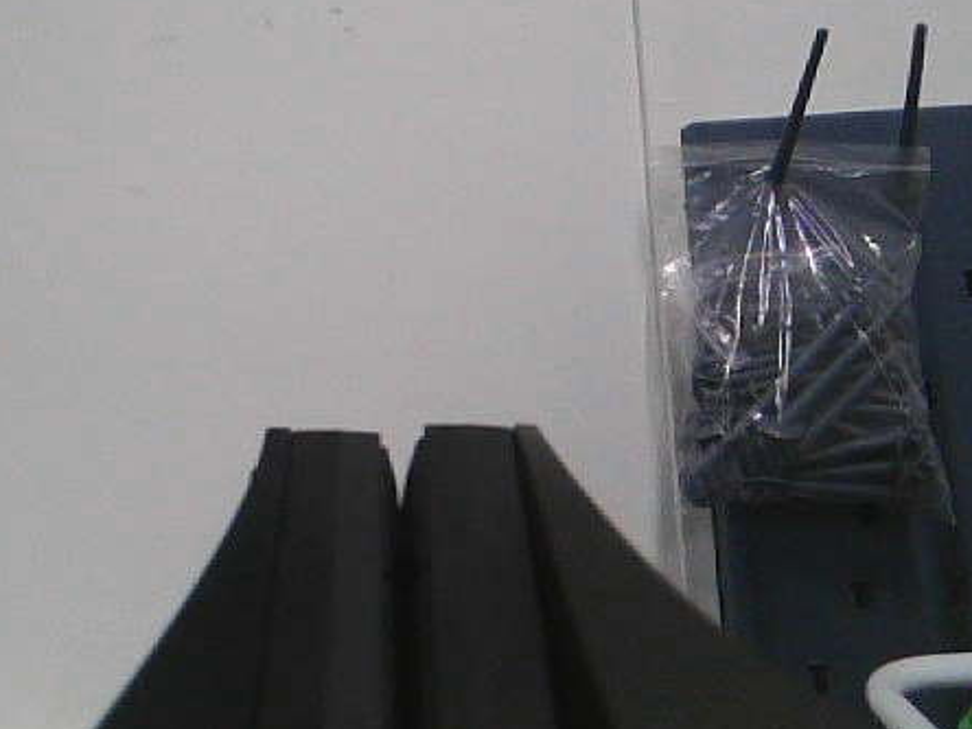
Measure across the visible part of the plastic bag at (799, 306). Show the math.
True size ~ 23.4 cm
Edge pixels: (790, 168), (812, 500)
Apparent size = sqrt((812 - 790)**2 + (500 - 168)**2) = 333 px
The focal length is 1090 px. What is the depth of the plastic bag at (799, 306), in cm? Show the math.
Distance from the camera = focal length * true size / apparent size = 1090 * 23.4 / 333 = 76.6 cm
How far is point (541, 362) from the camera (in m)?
0.83
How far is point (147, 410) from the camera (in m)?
0.83
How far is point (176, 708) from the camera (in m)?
0.07
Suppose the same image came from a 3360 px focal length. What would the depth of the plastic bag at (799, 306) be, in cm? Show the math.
Distance from the camera = focal length * true size / apparent size = 3360 * 23.4 / 333 = 236.1 cm
